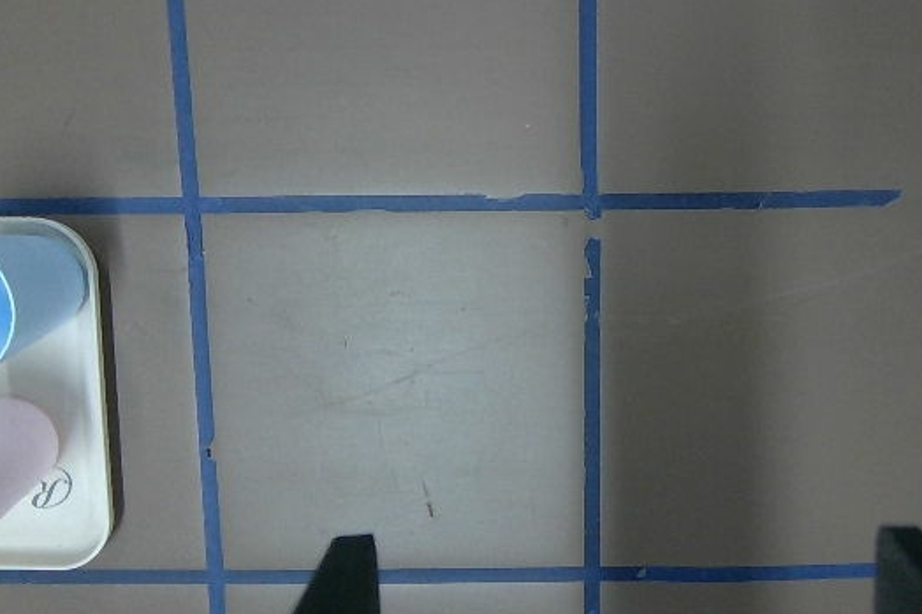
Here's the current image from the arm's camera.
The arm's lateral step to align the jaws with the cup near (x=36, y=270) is 11.9 in left.
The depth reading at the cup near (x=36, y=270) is 17.6 in.
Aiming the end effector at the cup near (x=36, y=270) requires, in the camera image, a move up.
